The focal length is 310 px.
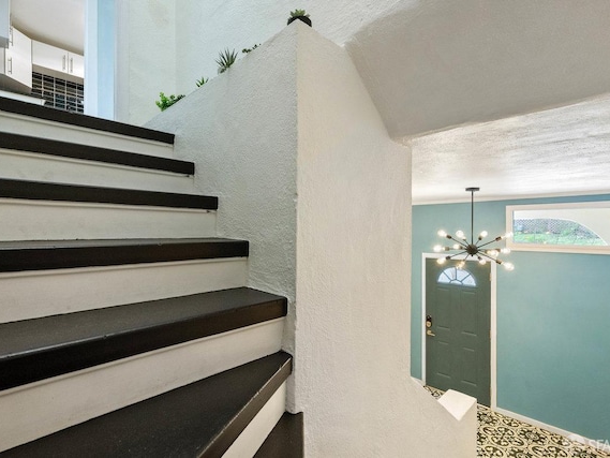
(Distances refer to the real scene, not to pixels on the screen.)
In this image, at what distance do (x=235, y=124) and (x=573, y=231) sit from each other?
174 inches

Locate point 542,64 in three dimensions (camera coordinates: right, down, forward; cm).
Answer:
(71, -49, 91)

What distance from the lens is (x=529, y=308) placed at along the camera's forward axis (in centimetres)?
404

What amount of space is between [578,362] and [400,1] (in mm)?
4638

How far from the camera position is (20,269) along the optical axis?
2.50 ft

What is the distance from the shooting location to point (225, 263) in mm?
1157

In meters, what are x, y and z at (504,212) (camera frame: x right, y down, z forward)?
(2.81, -0.23, 4.30)

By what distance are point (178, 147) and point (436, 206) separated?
4.27m

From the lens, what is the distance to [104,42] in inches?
135

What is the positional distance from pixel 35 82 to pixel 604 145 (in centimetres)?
742

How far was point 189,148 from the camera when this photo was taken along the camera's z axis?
1.66 metres

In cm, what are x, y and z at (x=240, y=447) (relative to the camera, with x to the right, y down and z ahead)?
(-16, 54, 77)

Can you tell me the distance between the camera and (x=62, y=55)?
5.34 metres

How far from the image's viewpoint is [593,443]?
140 inches

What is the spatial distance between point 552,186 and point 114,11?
191 inches

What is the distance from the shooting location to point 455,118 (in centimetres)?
112

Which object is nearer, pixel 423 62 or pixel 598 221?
pixel 423 62

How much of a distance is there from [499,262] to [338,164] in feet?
10.5

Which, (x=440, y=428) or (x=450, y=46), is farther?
(x=440, y=428)

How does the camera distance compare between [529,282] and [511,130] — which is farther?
[529,282]

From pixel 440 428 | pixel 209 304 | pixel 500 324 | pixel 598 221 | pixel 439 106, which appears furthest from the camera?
pixel 500 324

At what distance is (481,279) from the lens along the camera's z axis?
4531mm

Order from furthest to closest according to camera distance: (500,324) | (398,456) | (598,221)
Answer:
1. (500,324)
2. (598,221)
3. (398,456)
